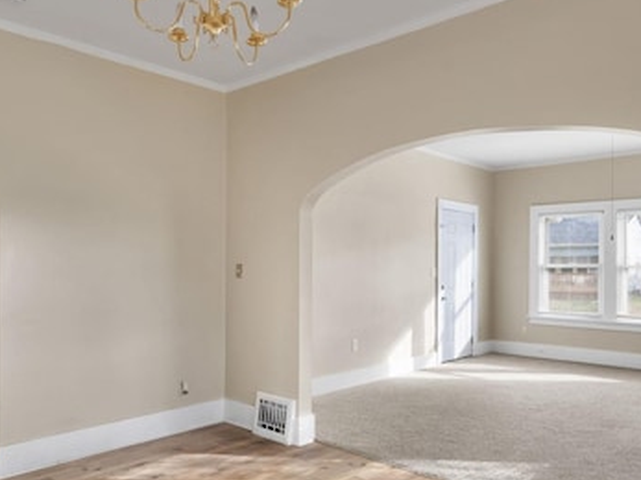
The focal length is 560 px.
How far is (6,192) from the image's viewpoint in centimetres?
346

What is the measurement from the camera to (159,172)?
4320 millimetres

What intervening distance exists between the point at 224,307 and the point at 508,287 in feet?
17.6

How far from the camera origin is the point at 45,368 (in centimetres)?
359

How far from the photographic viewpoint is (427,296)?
7467 mm

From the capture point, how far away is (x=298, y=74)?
434 cm

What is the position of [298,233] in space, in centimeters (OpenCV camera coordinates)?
(-18, -4, 429)

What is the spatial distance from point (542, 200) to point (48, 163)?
6904mm

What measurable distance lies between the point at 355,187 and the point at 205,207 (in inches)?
85.9

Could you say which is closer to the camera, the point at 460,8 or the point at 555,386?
the point at 460,8

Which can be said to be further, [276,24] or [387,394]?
[387,394]

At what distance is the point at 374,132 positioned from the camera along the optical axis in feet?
12.7

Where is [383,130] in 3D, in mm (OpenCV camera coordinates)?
(409, -733, 3824)

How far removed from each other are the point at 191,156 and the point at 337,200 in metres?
2.01

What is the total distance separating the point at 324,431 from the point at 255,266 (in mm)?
1455

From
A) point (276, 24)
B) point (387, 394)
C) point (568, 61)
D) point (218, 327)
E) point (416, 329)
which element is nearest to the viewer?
point (568, 61)

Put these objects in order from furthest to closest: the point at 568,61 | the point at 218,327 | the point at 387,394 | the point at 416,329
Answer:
the point at 416,329 → the point at 387,394 → the point at 218,327 → the point at 568,61

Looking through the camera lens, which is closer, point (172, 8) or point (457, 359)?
point (172, 8)

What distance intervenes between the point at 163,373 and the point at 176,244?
104cm

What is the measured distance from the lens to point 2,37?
137 inches

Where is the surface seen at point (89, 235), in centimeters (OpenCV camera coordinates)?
(-167, -3, 388)

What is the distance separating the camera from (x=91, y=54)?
391 centimetres

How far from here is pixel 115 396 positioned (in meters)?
3.97
